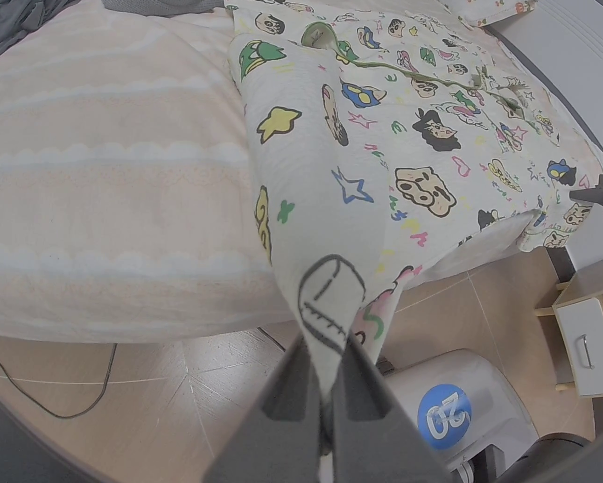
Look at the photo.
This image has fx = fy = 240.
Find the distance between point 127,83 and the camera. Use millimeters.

161

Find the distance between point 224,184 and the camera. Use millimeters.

149

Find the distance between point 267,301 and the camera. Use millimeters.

176

